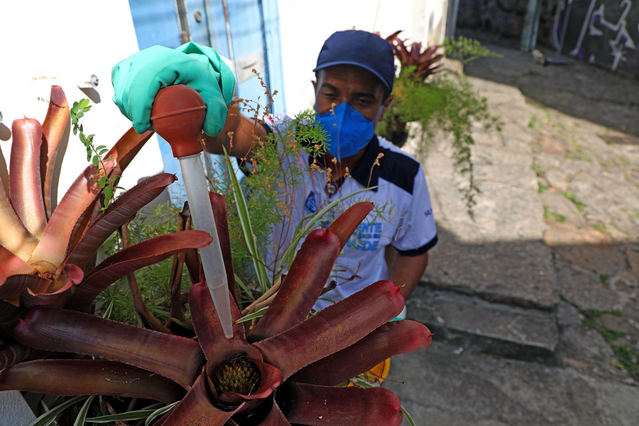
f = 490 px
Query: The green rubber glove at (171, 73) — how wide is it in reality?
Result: ~0.091 meters
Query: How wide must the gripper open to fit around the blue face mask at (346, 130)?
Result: ~0.128 meters
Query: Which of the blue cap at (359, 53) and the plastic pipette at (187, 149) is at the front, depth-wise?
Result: The plastic pipette
